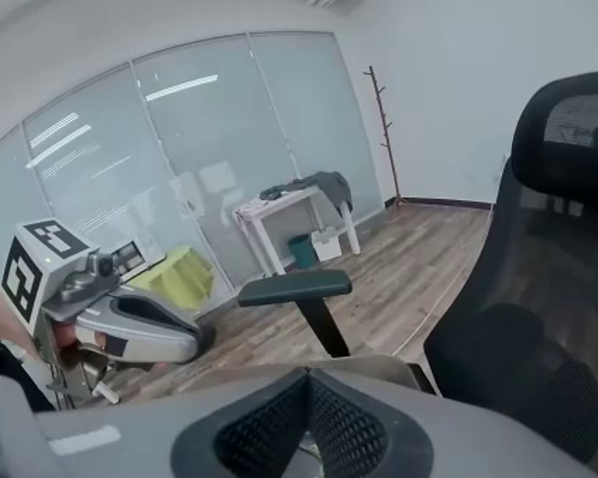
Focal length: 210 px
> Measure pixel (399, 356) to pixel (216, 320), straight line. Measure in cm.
156.1 centimeters
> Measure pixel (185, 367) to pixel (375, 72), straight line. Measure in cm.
357.8 centimeters
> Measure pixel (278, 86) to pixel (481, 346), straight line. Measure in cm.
247.4 centimeters
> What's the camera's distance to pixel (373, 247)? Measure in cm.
199.4 centimeters
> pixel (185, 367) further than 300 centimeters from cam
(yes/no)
No
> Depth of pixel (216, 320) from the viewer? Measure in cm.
179.2 centimeters
